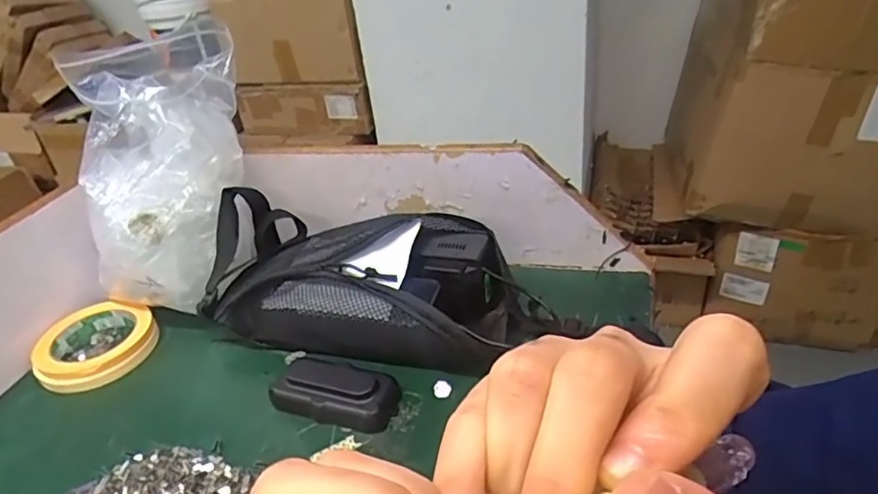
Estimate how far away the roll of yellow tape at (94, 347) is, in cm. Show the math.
Opposite edges: (34, 375), (153, 314)
Real size ≈ 13.0 cm
Apparent size = √((153 - 34)² + (375 - 314)²) = 134 px
Focal length ≈ 580 px
Depth = focal length · real size / apparent size = 580 · 13.0 / 134 = 56.3 cm
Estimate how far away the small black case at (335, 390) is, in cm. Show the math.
Opposite edges: (271, 383), (396, 413)
Real size ≈ 10.7 cm
Apparent size = √((396 - 271)² + (413 - 383)²) = 129 px
Depth = focal length · real size / apparent size = 580 · 10.7 / 129 = 48.1 cm
